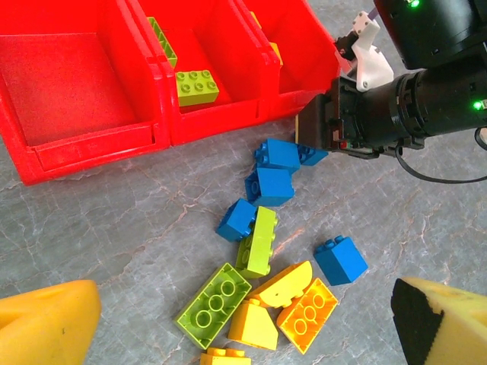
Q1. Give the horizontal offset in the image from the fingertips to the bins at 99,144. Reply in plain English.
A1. The off-center distance of the bins at 99,144 from the gripper centerline is 4.6 in to the left.

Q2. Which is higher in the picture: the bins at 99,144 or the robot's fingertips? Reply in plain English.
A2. In the picture, the bins at 99,144 appears higher than the robot's fingertips.

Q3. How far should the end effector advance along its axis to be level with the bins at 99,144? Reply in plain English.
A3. The axial distance from the jaws to the bins at 99,144 is 6.3 in.

